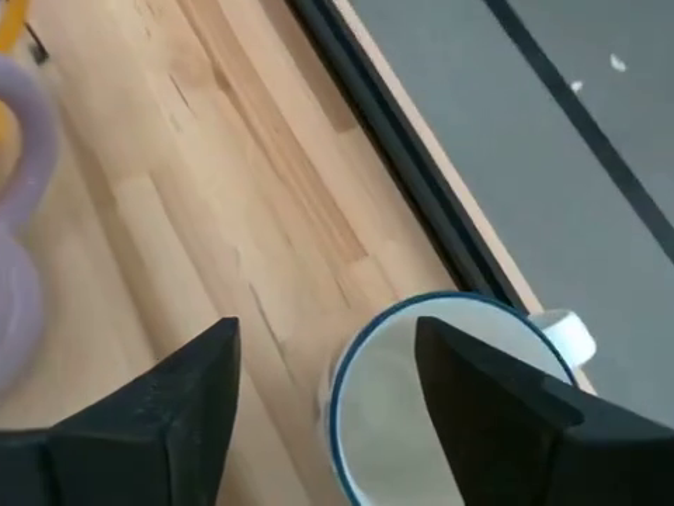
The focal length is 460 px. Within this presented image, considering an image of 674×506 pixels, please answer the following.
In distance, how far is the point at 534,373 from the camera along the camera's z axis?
0.254ft

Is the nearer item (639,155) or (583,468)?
(583,468)

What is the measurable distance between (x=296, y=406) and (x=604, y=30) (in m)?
1.71

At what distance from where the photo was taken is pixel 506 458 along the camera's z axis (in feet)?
0.23

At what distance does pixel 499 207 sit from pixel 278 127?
1073 millimetres

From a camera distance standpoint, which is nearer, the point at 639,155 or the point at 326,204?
the point at 326,204

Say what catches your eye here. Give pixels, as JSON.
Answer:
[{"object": "patterned mug", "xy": [385, 408]}]

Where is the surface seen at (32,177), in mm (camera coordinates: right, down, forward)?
(-111, -28, 155)

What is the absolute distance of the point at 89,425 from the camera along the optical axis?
5.7cm

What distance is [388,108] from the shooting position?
304 mm

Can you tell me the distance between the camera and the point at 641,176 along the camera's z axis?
1.38m

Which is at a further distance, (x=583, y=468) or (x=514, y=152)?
(x=514, y=152)

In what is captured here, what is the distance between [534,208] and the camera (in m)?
1.28

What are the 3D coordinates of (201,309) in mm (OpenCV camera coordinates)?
(-77, 32, 252)

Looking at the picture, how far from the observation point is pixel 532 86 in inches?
55.09

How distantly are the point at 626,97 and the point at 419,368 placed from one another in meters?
1.67

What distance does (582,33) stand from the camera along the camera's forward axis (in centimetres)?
149.1

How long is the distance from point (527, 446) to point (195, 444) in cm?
5.0
